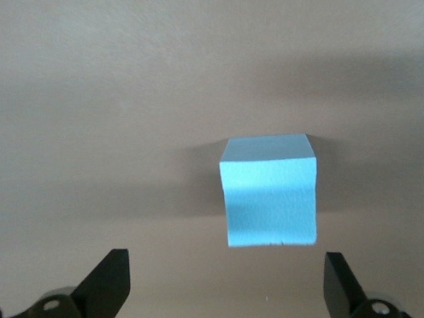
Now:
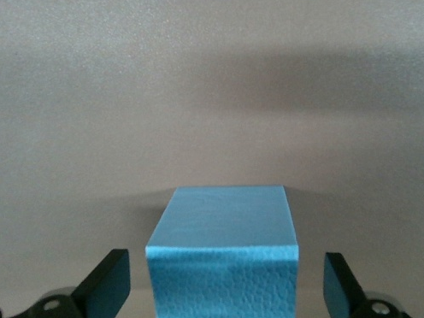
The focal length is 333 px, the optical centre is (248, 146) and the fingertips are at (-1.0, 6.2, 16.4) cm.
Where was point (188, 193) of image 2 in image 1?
[238, 141]
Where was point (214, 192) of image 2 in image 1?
[256, 139]
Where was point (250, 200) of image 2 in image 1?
[282, 141]
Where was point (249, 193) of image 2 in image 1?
[281, 138]
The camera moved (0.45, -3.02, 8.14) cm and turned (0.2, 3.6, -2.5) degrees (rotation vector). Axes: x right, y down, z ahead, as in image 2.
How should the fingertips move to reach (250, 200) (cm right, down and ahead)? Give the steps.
In image 1: (282, 141)
Lens distortion: small
Without the rotation = (282, 141) rotated by (-0.2, -3.6, 2.5) degrees = (261, 143)
Disparity in y = 143 - 200 = -57 px
Pixels from centre = 143 - 146 = -3 px
Depth = (focal length * move down - pixels from centre * move ahead) / disparity = (333 * (-3.02) - (-3) * 8.14) / (-57) = (-1005.66 - (-24.42)) / (-57) = -981.24 / (-57) = 17.2 cm
Right of the camera = (x - centre x) * depth / focal length = (250 - 248) * 17.2 / 333 = 0.1 cm
Down from the camera = (y - centre y) * depth / focal length = (200 - 146) * 17.2 / 333 = 2.8 cm
Offset = (right, down, depth) - fingertips = (0.1, 2.8, 17.2) - (-1.0, 6.2, 16.4) = (1.1, -3.4, 0.8) cm
If I closed now, would that point be between the fingertips? no
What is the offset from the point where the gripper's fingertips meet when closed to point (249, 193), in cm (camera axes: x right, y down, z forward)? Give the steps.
In image 1: (281, 138)
Lens distortion: small
Without the rotation = (281, 138) rotated by (-0.2, -3.6, 2.5) degrees = (260, 140)
Disparity in y = 140 - 193 = -53 px
Pixels from centre = 140 - 146 = -6 px
Depth = (focal length * move down - pixels from centre * move ahead) / disparity = (333 * (-3.02) - (-6) * 8.14) / (-53) = (-1005.66 - (-48.84)) / (-53) = -956.82 / (-53) = 18.1 cm
Right of the camera = (x - centre x) * depth / focal length = (249 - 248) * 18.1 / 333 = 0.1 cm
Down from the camera = (y - centre y) * depth / focal length = (193 - 146) * 18.1 / 333 = 2.6 cm
Offset = (right, down, depth) - fingertips = (0.1, 2.6, 18.1) - (-1.0, 6.2, 16.4) = (1.1, -3.6, 1.7) cm
If I closed now, would that point be between the fingertips? no
